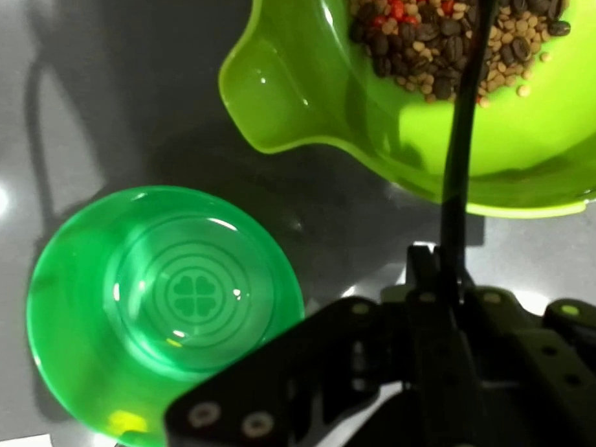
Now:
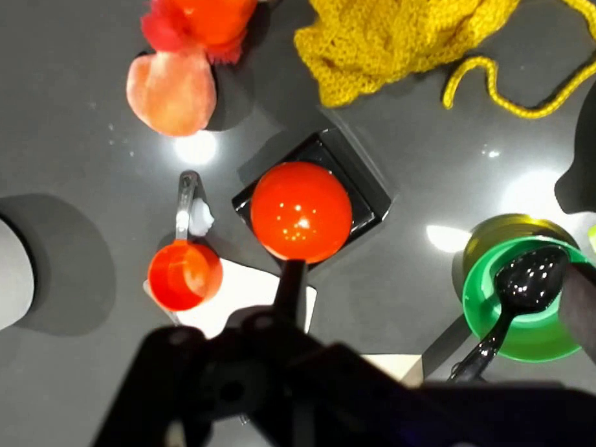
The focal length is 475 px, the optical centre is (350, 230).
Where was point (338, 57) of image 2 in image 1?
out of view
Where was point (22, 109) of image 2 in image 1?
out of view
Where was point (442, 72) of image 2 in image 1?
out of view
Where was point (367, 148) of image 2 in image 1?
out of view
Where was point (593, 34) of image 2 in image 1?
out of view
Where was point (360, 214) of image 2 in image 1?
out of view
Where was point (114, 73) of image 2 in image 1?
out of view
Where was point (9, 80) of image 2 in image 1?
out of view
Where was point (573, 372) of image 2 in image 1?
hidden
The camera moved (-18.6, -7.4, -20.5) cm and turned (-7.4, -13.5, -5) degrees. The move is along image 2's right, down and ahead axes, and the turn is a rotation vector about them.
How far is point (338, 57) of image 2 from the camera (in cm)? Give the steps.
Match in image 1: out of view, so can't triangulate
Estimated depth ≈ 40.4 cm
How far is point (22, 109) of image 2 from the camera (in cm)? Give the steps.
Match in image 1: out of view, so can't triangulate
Estimated depth ≈ 54.9 cm
